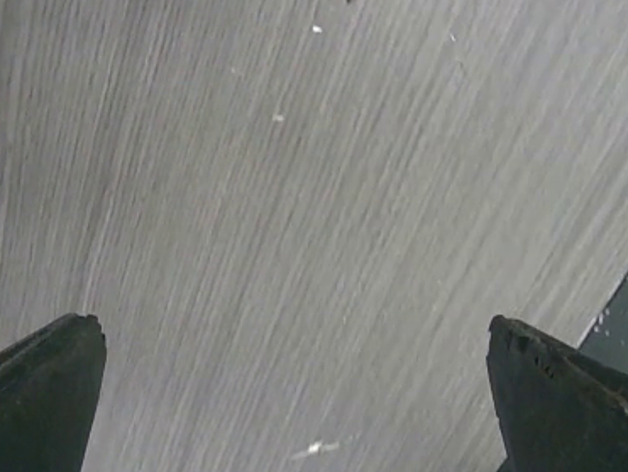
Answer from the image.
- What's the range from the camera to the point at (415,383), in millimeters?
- 316mm
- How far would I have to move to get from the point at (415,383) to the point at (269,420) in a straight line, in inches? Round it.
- 3in
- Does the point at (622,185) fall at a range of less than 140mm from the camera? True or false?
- false
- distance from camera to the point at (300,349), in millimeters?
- 297mm
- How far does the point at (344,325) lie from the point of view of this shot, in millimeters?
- 294mm
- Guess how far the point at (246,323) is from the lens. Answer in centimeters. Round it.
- 29cm
